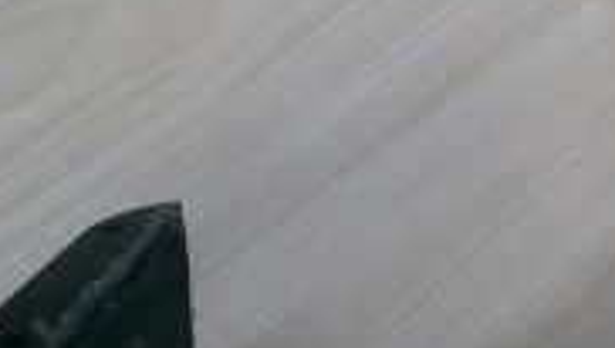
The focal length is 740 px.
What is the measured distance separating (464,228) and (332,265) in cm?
2.5

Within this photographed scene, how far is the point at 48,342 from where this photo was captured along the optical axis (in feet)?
0.219

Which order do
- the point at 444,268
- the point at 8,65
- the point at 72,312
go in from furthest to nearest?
1. the point at 8,65
2. the point at 444,268
3. the point at 72,312

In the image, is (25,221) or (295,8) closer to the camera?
(25,221)

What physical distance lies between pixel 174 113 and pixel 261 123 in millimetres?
17

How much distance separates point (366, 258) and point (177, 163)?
3.9 centimetres

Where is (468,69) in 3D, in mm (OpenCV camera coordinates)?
(34, -22, 151)

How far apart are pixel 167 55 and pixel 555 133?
7.9 centimetres

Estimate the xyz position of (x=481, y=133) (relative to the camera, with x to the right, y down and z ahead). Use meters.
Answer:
(0.035, -0.008, 0.143)

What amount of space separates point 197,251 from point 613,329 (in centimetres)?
7.4

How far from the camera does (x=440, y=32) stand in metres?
0.156

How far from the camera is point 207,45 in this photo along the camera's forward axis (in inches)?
6.04

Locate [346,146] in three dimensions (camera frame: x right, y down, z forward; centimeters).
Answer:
(0.8, -0.5, 14.1)

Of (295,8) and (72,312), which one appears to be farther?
(295,8)

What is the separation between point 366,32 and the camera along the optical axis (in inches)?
6.12

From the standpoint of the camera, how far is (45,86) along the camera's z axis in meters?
0.148

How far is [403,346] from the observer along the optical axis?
0.122m

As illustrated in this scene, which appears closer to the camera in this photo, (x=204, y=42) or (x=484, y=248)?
(x=484, y=248)

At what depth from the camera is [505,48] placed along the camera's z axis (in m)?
0.153

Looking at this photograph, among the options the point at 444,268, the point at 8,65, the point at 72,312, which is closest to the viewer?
the point at 72,312

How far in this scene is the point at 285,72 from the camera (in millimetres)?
150

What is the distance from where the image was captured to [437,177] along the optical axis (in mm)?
138
